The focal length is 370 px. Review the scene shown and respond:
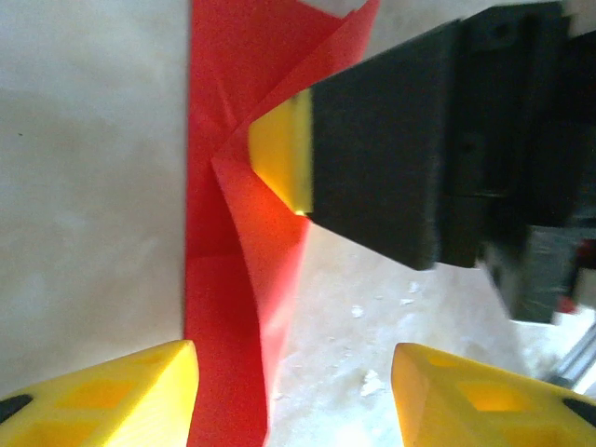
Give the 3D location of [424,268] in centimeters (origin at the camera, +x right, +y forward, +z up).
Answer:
(3.5, 9.7, -1.1)

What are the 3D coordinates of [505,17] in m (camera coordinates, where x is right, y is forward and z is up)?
(0.046, 0.079, 0.045)

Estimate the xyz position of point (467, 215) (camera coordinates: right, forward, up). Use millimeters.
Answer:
(45, 94, 3)

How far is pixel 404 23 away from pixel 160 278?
0.550 feet

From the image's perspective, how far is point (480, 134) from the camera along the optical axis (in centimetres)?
8.7

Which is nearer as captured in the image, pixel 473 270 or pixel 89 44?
pixel 89 44

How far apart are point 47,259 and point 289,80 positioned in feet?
0.326

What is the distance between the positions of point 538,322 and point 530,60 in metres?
0.058

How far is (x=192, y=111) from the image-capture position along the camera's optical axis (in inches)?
4.63

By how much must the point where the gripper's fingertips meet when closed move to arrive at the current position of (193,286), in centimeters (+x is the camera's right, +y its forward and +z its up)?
(-3.4, 2.8, 1.4)

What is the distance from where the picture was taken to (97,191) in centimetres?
10.2

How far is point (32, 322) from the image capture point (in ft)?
0.312

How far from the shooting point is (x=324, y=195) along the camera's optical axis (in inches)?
3.88

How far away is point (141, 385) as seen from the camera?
69mm

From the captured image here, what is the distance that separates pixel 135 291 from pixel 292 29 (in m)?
0.110

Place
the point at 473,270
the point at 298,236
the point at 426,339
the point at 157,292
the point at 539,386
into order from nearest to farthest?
the point at 539,386, the point at 157,292, the point at 298,236, the point at 426,339, the point at 473,270

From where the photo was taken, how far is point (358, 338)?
0.179 metres

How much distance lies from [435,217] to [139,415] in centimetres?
7.7

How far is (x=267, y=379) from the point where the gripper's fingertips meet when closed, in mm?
57

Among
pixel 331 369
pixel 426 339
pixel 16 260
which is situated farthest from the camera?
pixel 426 339

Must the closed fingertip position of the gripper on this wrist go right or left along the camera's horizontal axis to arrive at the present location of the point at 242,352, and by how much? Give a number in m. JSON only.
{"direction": "left", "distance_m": 0.019}

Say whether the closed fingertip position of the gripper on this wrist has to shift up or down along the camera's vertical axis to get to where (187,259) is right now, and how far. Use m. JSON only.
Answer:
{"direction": "up", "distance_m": 0.024}

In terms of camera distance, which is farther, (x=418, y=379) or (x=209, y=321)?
(x=209, y=321)

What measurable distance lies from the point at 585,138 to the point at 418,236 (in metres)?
0.040

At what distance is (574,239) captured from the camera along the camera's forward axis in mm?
72

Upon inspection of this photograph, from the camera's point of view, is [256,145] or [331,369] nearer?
[256,145]

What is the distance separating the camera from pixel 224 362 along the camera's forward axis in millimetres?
130
